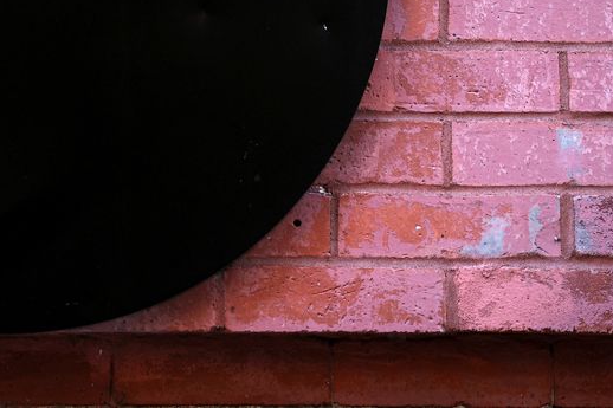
Q1. Can you tell how far the black bird logo at <120, 71> is from the camera? Tell me briefly.
A1. 1159 millimeters or so.

Q2. What is the length of the pink painted brick at <331, 298> at its widest or tallest, whichever is longer? Tell me briefly.
A2. around 200 millimeters

